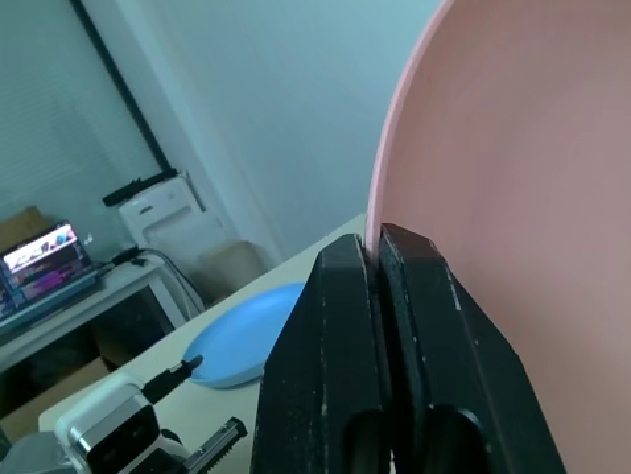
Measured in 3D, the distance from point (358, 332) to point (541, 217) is 3.2 inches.
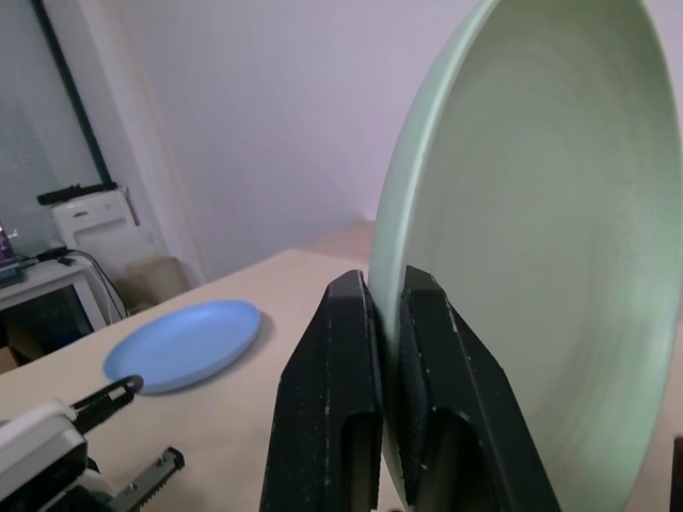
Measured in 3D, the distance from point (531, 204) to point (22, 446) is 8.6 inches.
